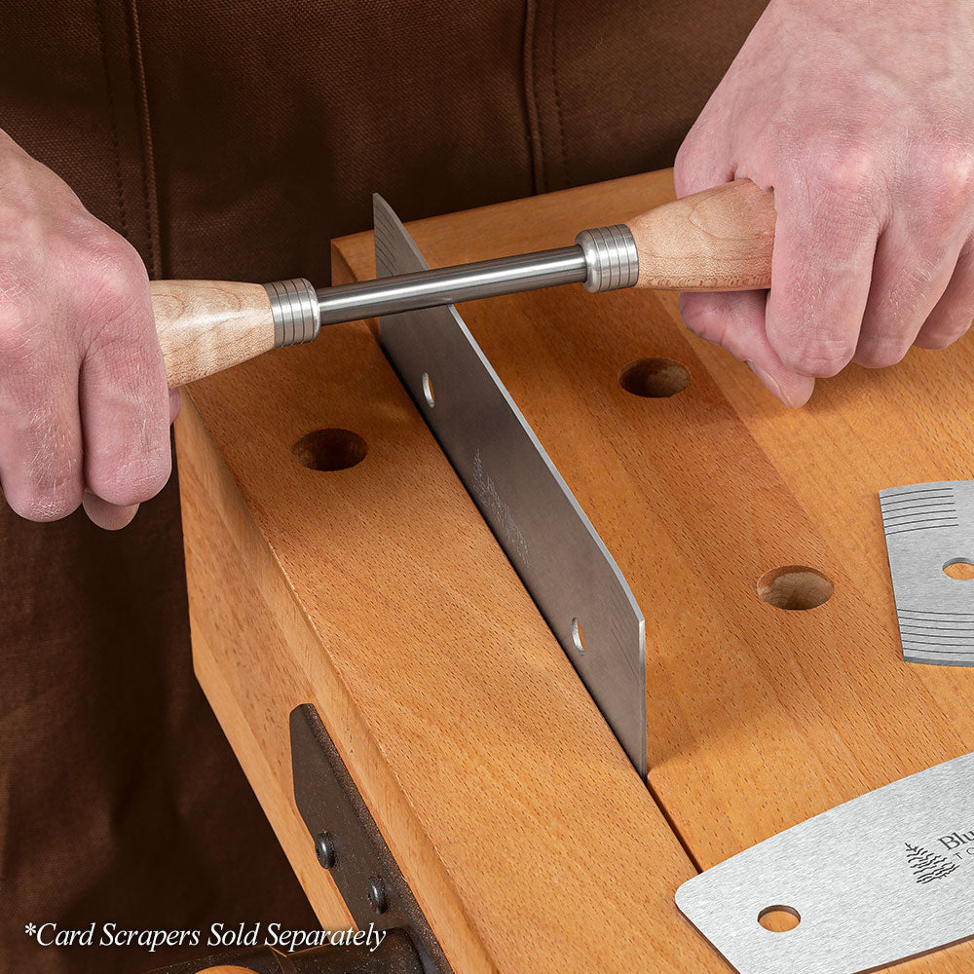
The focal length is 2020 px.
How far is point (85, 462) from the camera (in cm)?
67.7
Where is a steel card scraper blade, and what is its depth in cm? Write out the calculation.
Location: (517, 496)
Edge pixels: (373, 200), (646, 768)
Size in pixels = √((646 − 373)² + (768 − 200)²) = 630 px
Real size ≈ 21.2 cm
Distance from the camera = focal length × real size / size in pixels = 2020 × 21.2 / 630 = 68.0 cm
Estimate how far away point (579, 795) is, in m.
0.629
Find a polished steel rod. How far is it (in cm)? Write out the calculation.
Location: (452, 285)
Edge pixels: (319, 307), (586, 262)
Size in pixels = √((586 − 319)² + (307 − 262)²) = 271 px
Real size ≈ 9.3 cm
Distance from the camera = focal length × real size / size in pixels = 2020 × 9.3 / 271 = 69.3 cm
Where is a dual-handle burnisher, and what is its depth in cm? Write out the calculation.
Location: (594, 262)
Edge pixels: (161, 335), (769, 228)
Size in pixels = √((769 − 161)² + (335 − 228)²) = 617 px
Real size ≈ 21.4 cm
Distance from the camera = focal length × real size / size in pixels = 2020 × 21.4 / 617 = 70.1 cm
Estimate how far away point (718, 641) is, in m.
0.670
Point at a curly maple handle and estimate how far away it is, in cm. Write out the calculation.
Location: (228, 322)
Edge pixels: (156, 334), (318, 307)
Size in pixels = √((318 − 156)² + (334 − 307)²) = 164 px
Real size ≈ 5.5 cm
Distance from the camera = focal length × real size / size in pixels = 2020 × 5.5 / 164 = 67.7 cm
